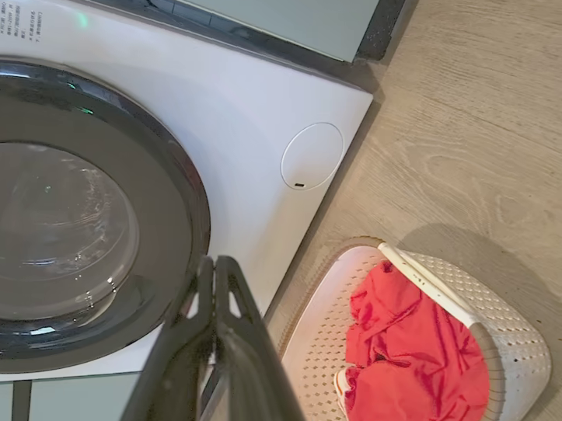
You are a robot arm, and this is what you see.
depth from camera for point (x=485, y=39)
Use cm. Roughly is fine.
51
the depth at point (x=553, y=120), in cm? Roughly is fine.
44
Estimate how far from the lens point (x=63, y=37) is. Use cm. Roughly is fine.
36
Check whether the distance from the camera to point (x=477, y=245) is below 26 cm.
No
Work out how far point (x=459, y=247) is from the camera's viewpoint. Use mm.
510
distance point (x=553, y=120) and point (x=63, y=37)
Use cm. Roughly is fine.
52
